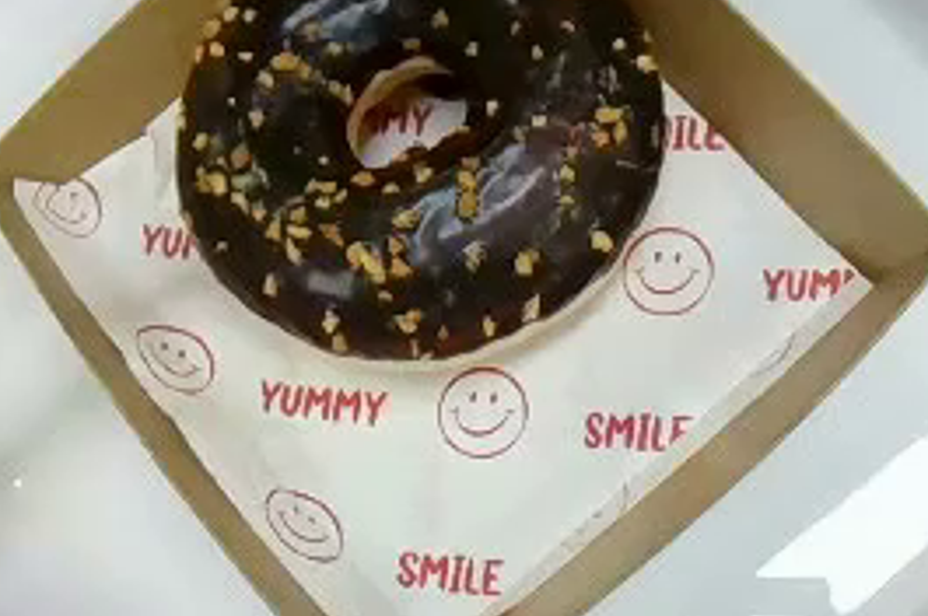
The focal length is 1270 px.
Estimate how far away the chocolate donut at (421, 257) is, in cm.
23.1
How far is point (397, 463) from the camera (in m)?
0.240
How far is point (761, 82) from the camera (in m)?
0.223
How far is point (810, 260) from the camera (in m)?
0.234
